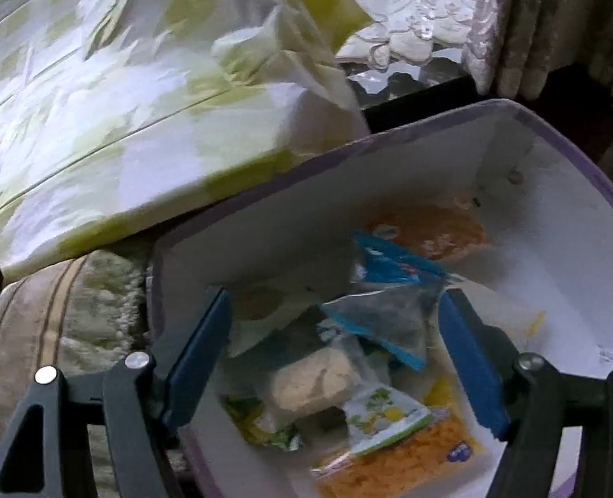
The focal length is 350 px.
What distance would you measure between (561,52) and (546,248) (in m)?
1.051

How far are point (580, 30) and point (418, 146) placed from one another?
119.5cm

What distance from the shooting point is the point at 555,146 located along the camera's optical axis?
209mm

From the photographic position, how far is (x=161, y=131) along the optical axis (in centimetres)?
21.9

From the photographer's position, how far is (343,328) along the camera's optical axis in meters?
0.228

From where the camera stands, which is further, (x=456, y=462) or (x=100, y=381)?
(x=456, y=462)

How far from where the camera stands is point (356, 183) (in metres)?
0.249

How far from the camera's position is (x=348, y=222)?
0.277m

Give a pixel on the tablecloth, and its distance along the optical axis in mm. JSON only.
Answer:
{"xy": [134, 121], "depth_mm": 231}

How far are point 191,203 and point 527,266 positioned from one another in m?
0.283

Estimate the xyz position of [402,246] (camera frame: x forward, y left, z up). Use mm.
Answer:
(253, -72, 1)

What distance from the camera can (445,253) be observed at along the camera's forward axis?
0.252 meters

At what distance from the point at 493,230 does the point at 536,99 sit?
3.437 ft

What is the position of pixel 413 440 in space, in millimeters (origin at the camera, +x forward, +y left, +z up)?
(200, -67, -131)

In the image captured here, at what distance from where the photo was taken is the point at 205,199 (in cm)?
19.6

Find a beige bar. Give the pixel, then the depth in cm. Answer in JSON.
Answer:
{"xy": [314, 378], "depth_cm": 22.6}

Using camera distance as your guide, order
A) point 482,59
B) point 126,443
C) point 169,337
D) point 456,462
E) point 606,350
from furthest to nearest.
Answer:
point 482,59
point 606,350
point 456,462
point 169,337
point 126,443

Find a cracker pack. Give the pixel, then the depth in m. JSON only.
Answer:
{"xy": [404, 471], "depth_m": 0.192}

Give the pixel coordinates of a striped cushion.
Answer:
[21,319]

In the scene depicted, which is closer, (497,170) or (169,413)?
(169,413)

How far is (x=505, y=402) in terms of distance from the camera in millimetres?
65
